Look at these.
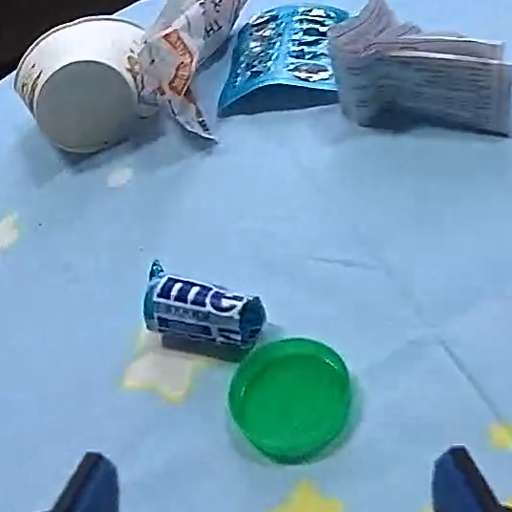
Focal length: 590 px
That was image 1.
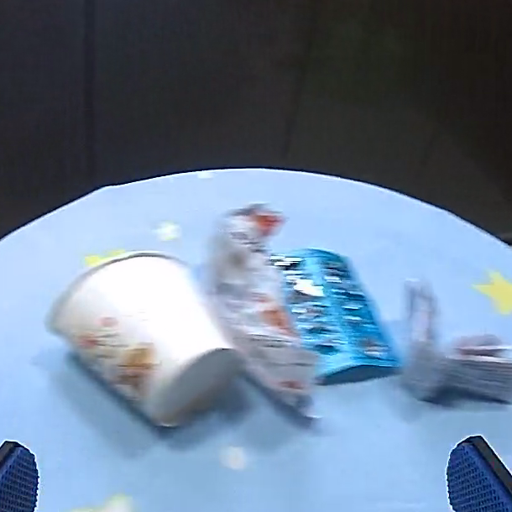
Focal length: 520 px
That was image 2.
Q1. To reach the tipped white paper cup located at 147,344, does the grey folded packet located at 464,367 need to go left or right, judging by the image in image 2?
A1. left

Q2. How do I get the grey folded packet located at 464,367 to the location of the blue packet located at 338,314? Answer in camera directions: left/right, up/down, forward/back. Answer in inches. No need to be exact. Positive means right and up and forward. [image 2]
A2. (-3, 1, 1)

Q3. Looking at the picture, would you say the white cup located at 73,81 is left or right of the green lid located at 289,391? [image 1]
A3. left

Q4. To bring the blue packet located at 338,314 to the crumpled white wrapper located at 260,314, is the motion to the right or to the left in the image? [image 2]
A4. left

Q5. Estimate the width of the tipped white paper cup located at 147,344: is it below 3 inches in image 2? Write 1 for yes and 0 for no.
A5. 0

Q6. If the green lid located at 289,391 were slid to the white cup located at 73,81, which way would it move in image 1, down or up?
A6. up

